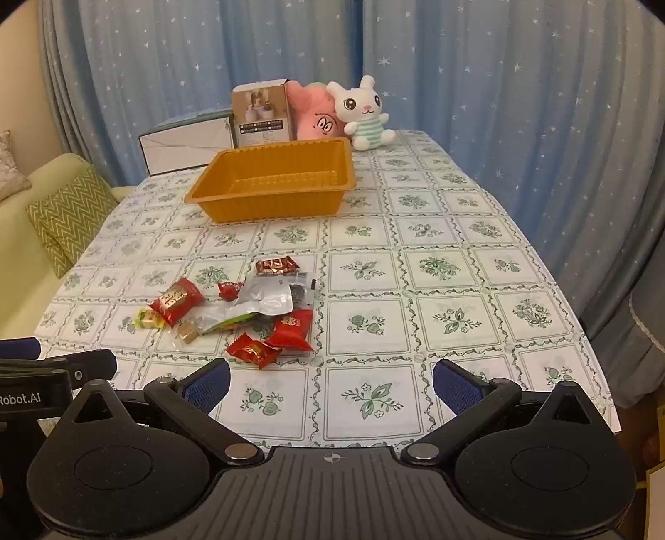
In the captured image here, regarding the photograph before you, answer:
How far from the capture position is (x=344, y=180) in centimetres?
48.6

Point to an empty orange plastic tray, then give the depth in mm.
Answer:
(270,208), 470 mm

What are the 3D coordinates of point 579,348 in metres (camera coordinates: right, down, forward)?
(0.283, 0.070, 0.267)

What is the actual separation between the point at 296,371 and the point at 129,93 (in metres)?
1.401

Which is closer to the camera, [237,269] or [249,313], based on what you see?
[249,313]

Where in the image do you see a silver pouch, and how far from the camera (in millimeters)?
[266,297], 317 millimeters

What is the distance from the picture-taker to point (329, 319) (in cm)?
33.6

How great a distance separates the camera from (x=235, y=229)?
1.576ft

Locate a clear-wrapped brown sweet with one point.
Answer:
[187,332]

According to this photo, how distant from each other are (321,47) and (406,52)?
23.6 cm

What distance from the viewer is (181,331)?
32.0 cm

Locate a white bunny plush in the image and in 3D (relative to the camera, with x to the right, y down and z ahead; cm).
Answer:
(364, 116), at (7.6, -39.2, 63.7)

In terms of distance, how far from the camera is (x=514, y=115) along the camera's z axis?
719 millimetres

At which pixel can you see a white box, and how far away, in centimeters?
(183,148), 67.4 centimeters

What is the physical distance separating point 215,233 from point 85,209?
1.042m

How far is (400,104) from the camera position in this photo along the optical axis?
781 mm

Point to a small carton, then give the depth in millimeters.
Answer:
(262, 114), 649 millimeters

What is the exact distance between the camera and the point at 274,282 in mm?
329

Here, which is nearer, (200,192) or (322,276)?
(322,276)

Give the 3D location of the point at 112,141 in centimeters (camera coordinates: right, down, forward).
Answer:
(-104.7, -70.1, 109.8)

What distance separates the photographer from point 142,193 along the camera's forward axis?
63.8cm

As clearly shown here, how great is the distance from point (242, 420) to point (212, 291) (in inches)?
7.25
